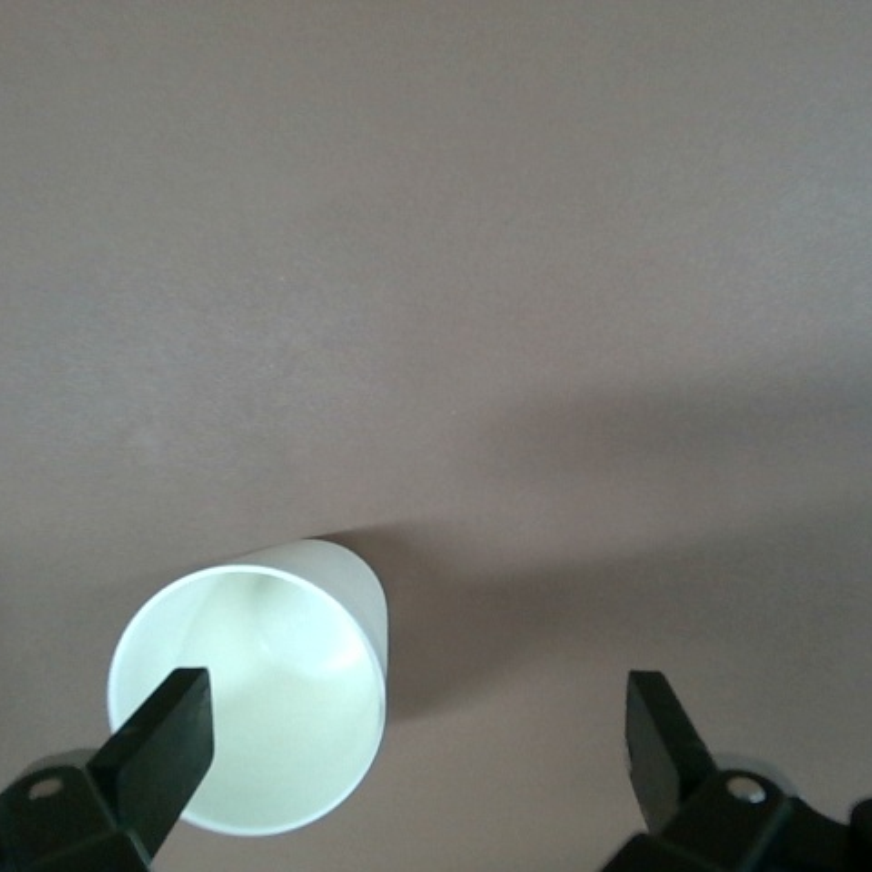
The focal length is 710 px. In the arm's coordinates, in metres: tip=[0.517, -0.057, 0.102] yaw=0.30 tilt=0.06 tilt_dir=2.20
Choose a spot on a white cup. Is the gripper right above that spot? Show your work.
White cup: at (286, 625)
Going straight down, the gripper lands at: (442, 594)
Offset right in the picture: about -0.061 m
Offset up in the picture: about -0.011 m
Picture right, in the arm's axes = (cos(yaw), sin(yaw)) = (cos(0.30), sin(0.30)) = (0.955, 0.296)
Picture up, in the arm's axes = (-sin(yaw), cos(yaw)) = (-0.296, 0.955)
Move = offset right * picture right + offset up * picture up = -0.061 * (0.955, 0.296) + (-0.011) * (-0.296, 0.955) = (-0.055, -0.029) m
Target = tip + move = (0.517, -0.057) + (-0.055, -0.029) = (0.462, -0.086) m
Distance to move = sqrt((-0.055)^2 + (-0.029)^2) = 0.062 m
Lined up (within 0.02 m)? 0.062 >= 0.02, so no
